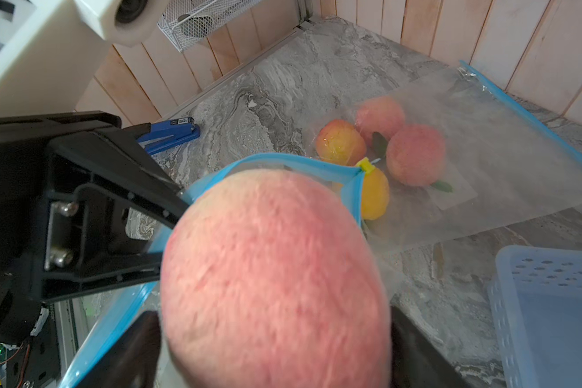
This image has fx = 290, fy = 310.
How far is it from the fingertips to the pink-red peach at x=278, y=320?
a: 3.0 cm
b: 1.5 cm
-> a
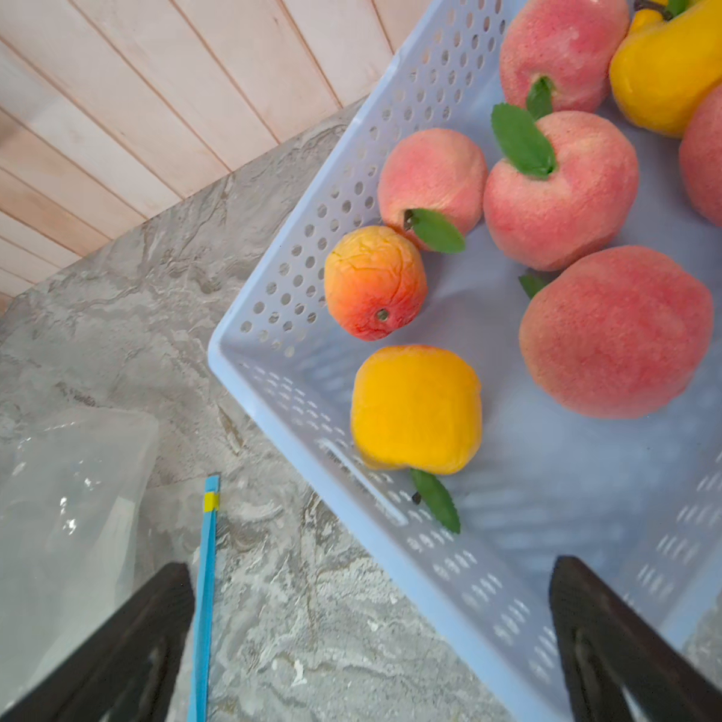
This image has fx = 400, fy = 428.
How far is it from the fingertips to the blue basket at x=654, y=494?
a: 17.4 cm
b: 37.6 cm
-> a
